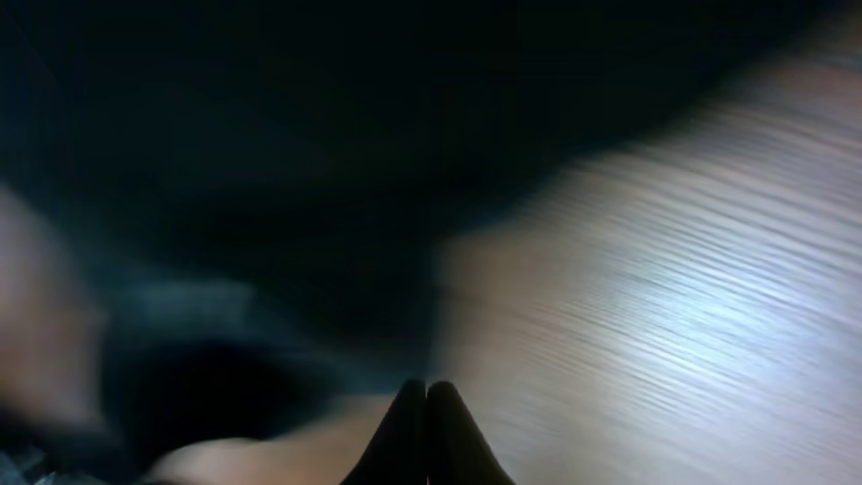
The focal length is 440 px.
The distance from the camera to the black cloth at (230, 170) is 12.9cm.
